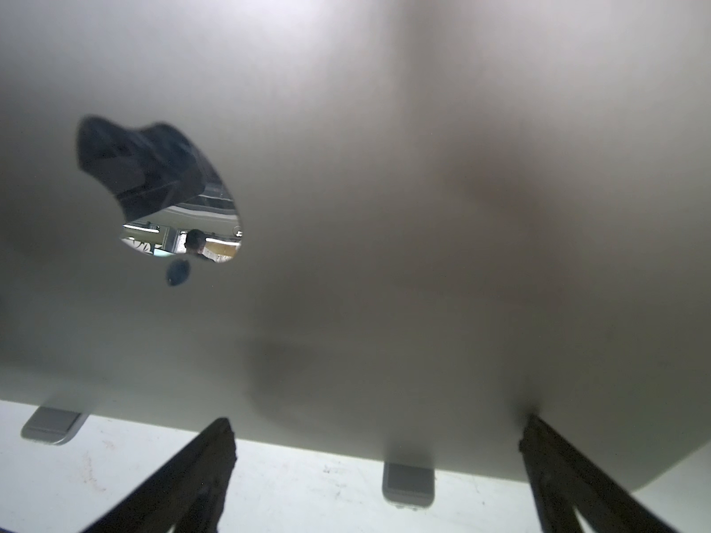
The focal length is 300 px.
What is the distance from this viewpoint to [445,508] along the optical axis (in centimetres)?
13.7

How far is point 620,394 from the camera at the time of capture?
83 millimetres

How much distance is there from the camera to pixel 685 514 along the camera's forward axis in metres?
0.123

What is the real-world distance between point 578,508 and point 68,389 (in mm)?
184

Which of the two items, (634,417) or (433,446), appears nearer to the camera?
(634,417)

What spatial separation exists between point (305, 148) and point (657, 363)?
10.1cm

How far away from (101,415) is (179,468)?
4.02 inches

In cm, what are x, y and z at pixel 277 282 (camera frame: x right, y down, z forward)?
(-1.9, 0.4, 7.7)

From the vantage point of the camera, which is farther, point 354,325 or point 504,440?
point 504,440

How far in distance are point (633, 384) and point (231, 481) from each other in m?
0.169

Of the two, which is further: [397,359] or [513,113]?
[397,359]

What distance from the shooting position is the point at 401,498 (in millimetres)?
124

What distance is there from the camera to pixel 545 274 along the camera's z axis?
6.3cm

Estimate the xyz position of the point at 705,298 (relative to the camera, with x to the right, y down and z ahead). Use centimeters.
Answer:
(7.7, 0.7, 6.0)

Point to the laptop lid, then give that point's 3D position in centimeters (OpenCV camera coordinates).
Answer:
(457, 231), at (2.1, -0.7, 6.0)

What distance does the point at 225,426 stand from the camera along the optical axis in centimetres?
9.5

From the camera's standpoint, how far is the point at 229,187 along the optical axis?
2.47 inches

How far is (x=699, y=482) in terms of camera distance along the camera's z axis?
0.123 m
